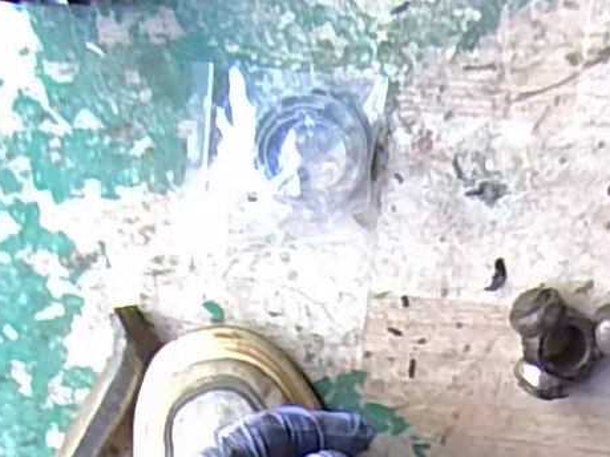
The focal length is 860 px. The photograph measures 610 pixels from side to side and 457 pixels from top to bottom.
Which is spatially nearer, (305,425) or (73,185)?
(305,425)

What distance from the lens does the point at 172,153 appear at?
487 mm

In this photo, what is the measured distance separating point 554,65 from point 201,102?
196 millimetres

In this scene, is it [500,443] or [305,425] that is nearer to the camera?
[305,425]

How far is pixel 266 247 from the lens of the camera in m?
0.49

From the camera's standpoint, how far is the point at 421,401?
1.638 ft

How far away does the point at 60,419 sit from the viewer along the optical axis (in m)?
0.51

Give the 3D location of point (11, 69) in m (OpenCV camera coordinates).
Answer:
(-0.164, -0.089, 0.485)

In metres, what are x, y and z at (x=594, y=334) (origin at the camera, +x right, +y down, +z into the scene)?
(0.158, 0.058, 0.464)

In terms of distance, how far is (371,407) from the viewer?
0.50m

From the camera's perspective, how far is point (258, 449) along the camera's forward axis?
38.6 cm

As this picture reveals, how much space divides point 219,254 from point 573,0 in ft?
0.79

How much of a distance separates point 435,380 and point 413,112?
0.510 ft

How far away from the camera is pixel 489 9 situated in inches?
18.31

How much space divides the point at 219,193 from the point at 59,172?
0.310ft

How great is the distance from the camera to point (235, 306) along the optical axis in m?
0.50

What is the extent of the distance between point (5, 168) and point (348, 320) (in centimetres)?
21.4

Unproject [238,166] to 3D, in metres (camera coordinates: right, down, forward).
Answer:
(-0.036, -0.034, 0.473)

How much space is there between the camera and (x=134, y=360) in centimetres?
48.5

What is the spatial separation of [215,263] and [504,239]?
165mm

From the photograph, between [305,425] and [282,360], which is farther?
[282,360]
